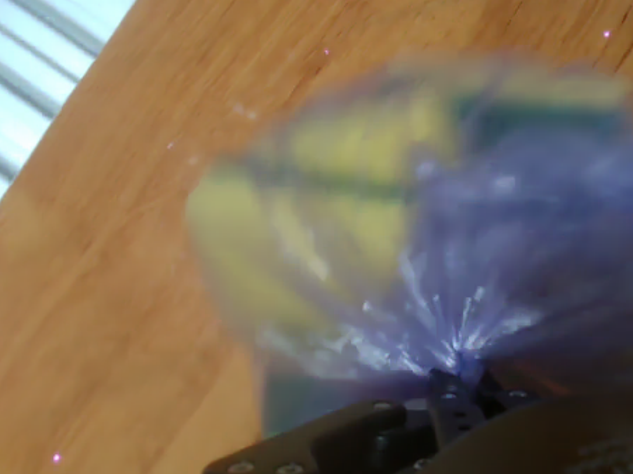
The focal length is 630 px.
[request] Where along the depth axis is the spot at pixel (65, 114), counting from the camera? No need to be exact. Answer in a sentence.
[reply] By my estimate, the spot at pixel (65, 114) is 383 millimetres from the camera.
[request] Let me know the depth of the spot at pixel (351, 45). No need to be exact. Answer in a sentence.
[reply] From the lens, the spot at pixel (351, 45) is about 366 millimetres away.
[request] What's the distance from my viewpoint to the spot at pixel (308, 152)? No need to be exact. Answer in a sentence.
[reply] From where the picture was taken, the spot at pixel (308, 152) is about 349 millimetres away.
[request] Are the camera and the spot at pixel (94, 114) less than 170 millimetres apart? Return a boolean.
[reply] False
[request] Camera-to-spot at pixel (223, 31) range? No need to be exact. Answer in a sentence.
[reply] The distance from the camera to the spot at pixel (223, 31) is 374 millimetres.
